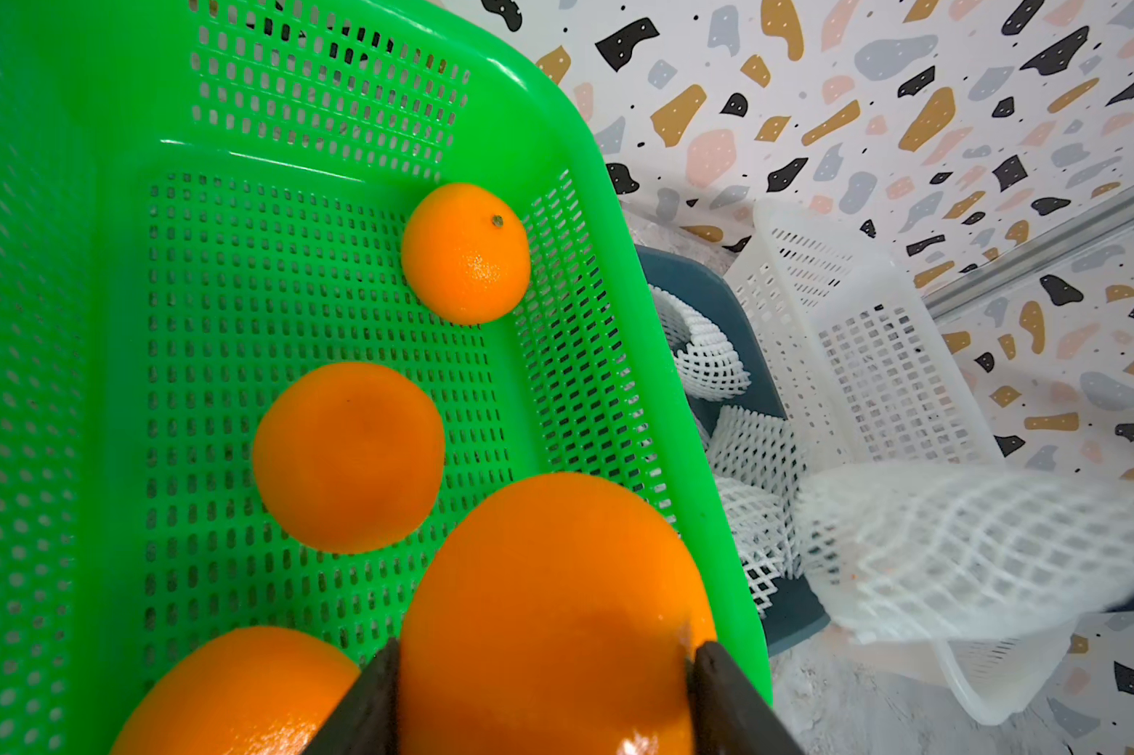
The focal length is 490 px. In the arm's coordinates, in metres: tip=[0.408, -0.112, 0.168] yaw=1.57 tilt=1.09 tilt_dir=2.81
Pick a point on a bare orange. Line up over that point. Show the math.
Bare orange: pixel (558, 620)
Where the gripper would land: (543, 670)
Offset right in the image ≈ -0.010 m (measured in the arm's xy plane; from this camera angle, the point appears right of the landing spot)
Offset up in the image ≈ 0.006 m
Image right, in the arm's axes = (cos(yaw), sin(yaw)) = (cos(1.57), sin(1.57)) = (0.001, 1.000)
Image up, in the arm's axes = (-sin(yaw), cos(yaw)) = (-1.000, 0.001)
Move = offset right * image right + offset up * image up = -0.010 * (0.001, 1.000) + 0.006 * (-1.000, 0.001) = (-0.006, -0.010) m
Goal = tip + move = (0.408, -0.112) + (-0.006, -0.010) = (0.402, -0.122) m
Length of the move = sqrt((-0.006)^2 + (-0.010)^2) = 0.012 m
Lined up before the move (within 0.02 m)? 0.012 < 0.02, so yes
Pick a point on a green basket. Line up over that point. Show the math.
Green basket: pixel (155, 133)
Where the gripper would land: (543, 670)
Offset right in the image ≈ -0.138 m
Offset up in the image ≈ 0.212 m
Image right, in the arm's axes = (cos(yaw), sin(yaw)) = (cos(1.57), sin(1.57)) = (0.001, 1.000)
Image up, in the arm's axes = (-sin(yaw), cos(yaw)) = (-1.000, 0.001)
Move = offset right * image right + offset up * image up = -0.138 * (0.001, 1.000) + 0.212 * (-1.000, 0.001) = (-0.212, -0.138) m
Goal = tip + move = (0.408, -0.112) + (-0.212, -0.138) = (0.196, -0.250) m
Length of the move = sqrt((-0.212)^2 + (-0.138)^2) = 0.253 m
Lined up before the move (within 0.02 m)? 0.253 >= 0.02, so no
